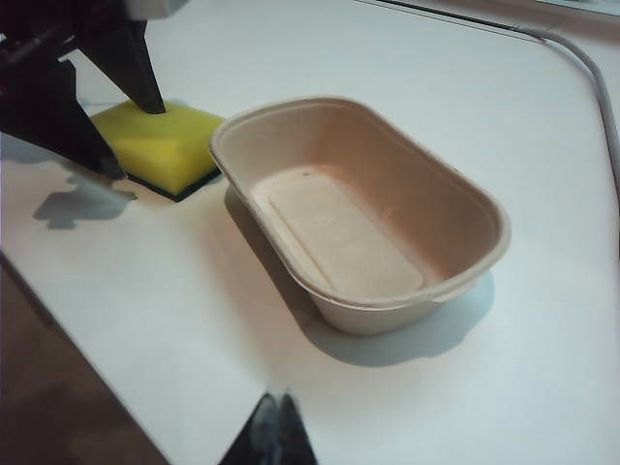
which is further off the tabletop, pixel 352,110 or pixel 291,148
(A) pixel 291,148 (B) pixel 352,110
B
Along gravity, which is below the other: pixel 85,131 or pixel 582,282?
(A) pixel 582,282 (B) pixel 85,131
A
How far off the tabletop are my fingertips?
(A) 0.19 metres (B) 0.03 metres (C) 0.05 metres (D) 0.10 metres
D
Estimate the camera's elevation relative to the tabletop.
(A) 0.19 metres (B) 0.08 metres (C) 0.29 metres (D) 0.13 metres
A
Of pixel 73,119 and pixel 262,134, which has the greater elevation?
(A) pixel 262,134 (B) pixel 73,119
B
